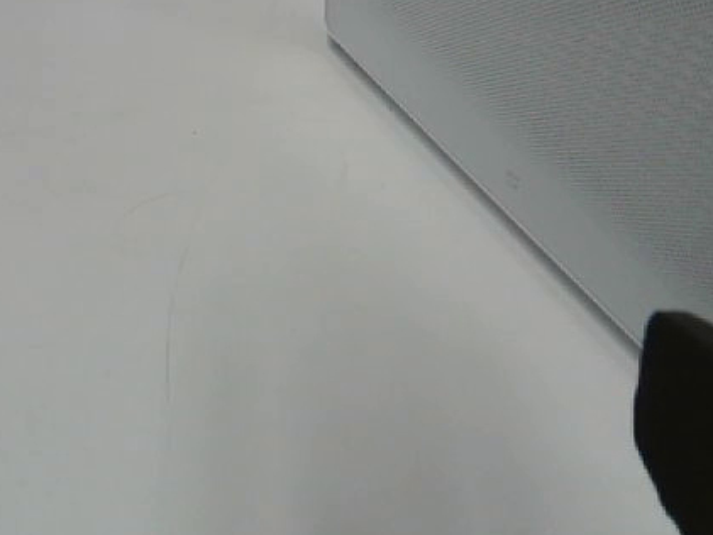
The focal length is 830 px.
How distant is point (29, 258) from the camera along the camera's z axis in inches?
17.17

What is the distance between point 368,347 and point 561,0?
0.598 ft

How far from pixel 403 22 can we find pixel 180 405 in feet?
0.777

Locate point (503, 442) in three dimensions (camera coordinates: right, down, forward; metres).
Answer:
(0.065, 0.078, 0.388)

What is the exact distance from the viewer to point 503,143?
431 mm

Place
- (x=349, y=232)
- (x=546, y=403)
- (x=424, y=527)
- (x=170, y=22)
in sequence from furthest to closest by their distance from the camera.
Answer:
(x=170, y=22)
(x=349, y=232)
(x=546, y=403)
(x=424, y=527)

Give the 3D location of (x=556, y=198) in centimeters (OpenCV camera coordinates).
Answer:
(9.8, -3.4, 41.8)

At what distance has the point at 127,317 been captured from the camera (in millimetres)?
417

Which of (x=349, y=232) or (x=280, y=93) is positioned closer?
(x=349, y=232)

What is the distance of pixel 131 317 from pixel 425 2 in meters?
0.222

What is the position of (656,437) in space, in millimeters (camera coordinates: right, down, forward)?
(41, 23, 122)

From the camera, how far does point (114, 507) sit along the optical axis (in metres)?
0.363

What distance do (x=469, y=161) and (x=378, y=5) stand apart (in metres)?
0.104

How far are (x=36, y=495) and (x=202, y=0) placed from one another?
35.0 cm

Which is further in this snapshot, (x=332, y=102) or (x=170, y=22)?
(x=170, y=22)

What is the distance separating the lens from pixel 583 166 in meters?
0.385

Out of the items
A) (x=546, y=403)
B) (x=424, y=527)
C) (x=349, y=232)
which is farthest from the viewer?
(x=349, y=232)

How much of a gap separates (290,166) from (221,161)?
4.1cm

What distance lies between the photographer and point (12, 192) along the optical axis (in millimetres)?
462

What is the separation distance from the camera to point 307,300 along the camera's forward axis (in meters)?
0.427

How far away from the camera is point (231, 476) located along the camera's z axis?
0.373 meters

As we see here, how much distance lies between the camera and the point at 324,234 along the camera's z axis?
452 mm

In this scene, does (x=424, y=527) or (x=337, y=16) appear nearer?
(x=424, y=527)
